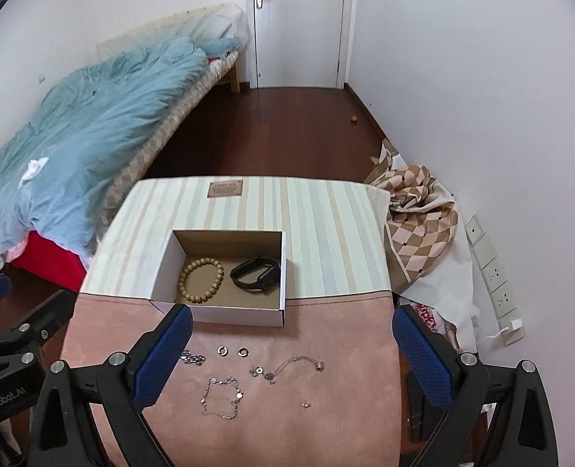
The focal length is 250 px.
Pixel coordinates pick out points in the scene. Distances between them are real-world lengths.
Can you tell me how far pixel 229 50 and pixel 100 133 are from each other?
153.2cm

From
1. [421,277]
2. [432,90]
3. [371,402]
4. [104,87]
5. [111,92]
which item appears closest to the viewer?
[371,402]

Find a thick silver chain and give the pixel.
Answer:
[193, 357]

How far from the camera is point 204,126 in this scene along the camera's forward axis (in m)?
1.632

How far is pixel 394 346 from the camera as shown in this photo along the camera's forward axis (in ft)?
1.014

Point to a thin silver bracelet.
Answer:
(223, 397)

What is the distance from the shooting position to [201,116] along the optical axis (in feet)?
5.766

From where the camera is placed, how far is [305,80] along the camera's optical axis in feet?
6.943

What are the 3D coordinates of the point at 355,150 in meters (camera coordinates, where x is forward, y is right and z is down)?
(1.426, 0.418, -0.513)

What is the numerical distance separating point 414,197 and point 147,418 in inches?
36.22

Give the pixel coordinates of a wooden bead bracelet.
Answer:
(201, 275)

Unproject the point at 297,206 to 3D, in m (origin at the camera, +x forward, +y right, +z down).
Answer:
(0.481, 0.020, -0.053)

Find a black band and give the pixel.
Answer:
(254, 275)

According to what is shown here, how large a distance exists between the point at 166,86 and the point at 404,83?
116.4 cm

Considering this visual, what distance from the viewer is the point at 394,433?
0.744ft

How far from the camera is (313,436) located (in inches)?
9.23

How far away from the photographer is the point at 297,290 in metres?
0.371

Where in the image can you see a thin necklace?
(269, 376)

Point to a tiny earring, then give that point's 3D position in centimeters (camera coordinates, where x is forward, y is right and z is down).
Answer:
(305, 404), at (26.2, 2.2, 22.1)

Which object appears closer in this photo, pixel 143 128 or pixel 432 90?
pixel 143 128

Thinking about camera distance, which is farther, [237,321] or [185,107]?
[185,107]

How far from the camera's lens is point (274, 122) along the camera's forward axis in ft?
5.399

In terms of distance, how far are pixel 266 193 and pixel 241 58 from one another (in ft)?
7.020
